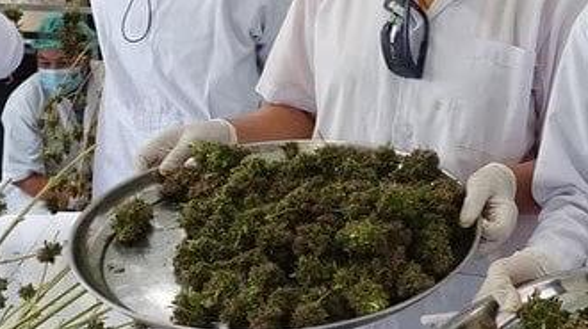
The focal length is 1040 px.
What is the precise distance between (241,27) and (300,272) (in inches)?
64.0

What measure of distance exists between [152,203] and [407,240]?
42cm

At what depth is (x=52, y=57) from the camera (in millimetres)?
3383

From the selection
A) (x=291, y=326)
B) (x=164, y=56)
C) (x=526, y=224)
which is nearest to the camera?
(x=291, y=326)

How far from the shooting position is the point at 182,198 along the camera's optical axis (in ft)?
5.12

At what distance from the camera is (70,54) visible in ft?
10.4

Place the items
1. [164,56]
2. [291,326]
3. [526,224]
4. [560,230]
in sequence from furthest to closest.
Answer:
[164,56], [526,224], [560,230], [291,326]

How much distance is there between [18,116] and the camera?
342cm

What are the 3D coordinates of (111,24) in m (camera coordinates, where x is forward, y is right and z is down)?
(2.94, -0.50, -0.39)

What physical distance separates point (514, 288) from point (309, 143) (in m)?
0.53

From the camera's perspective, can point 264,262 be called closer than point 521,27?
Yes

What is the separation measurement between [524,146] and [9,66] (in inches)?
83.8

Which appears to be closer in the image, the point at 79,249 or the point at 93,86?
the point at 79,249

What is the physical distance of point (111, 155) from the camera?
3.07m

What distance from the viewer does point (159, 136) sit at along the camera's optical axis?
1.67 metres

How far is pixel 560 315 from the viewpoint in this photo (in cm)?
114

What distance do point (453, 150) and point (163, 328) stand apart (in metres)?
0.70

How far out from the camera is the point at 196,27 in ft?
9.25

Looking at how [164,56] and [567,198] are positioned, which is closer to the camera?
[567,198]

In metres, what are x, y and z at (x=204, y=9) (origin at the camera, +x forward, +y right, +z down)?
(2.80, -0.24, -0.41)

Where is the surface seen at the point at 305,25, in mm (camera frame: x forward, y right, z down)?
(1932, 22, -257)

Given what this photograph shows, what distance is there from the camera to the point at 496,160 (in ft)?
5.67

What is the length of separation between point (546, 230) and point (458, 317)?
0.34 m
